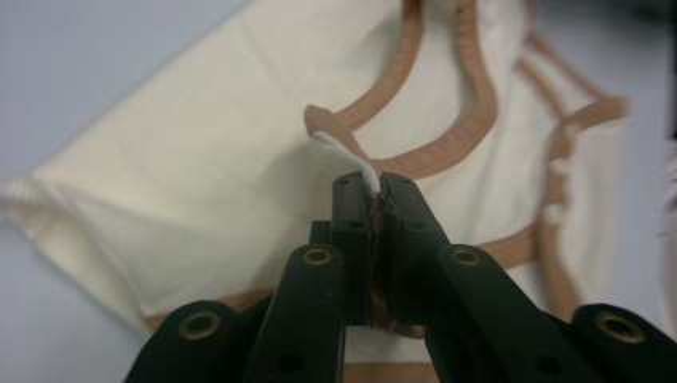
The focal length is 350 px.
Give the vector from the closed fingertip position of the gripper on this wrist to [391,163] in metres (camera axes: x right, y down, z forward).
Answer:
(0.014, -0.020, 0.037)

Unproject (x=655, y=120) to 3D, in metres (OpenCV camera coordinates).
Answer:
(0.183, -0.041, 0.199)

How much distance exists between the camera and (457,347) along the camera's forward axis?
6.1 centimetres

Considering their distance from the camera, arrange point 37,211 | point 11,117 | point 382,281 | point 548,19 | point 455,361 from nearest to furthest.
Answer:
point 455,361
point 382,281
point 37,211
point 11,117
point 548,19

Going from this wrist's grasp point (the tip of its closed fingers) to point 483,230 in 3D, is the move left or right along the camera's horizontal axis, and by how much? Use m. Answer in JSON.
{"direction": "right", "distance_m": 0.051}

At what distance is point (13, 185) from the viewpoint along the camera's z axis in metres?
0.133

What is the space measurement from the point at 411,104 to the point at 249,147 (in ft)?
0.275

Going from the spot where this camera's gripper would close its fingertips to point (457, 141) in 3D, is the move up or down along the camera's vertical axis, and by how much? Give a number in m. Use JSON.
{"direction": "up", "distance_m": 0.032}

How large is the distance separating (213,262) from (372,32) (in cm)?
15.9

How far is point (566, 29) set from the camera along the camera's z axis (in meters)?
0.236

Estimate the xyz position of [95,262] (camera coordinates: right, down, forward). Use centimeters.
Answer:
(-8.6, 2.5, 12.1)

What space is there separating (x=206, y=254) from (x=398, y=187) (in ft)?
0.245

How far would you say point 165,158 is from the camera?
145 mm

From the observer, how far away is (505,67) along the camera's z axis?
198 millimetres

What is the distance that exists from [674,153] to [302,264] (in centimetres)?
22.9

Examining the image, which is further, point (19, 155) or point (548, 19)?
point (548, 19)

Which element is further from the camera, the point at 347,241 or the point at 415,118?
the point at 415,118

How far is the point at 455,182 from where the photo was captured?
0.156 meters

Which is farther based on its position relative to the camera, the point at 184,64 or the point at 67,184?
the point at 184,64

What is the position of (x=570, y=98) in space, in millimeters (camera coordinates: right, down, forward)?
(133, -54, 196)

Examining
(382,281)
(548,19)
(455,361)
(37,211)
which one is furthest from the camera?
(548,19)

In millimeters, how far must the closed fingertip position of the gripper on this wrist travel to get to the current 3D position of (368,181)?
14

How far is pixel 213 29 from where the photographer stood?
7.55 inches

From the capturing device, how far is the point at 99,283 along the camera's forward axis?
0.118 meters

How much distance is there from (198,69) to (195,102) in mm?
23

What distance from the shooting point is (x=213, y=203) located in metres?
0.137

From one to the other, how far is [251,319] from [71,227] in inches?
4.10
